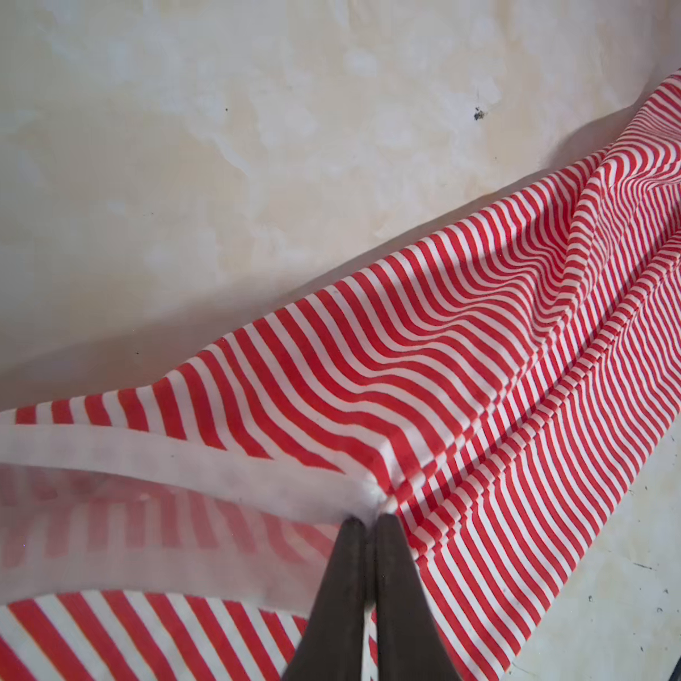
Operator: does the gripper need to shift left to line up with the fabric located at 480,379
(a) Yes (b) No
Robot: (b)
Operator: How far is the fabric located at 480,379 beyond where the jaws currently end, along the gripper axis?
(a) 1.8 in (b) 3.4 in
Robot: (b)
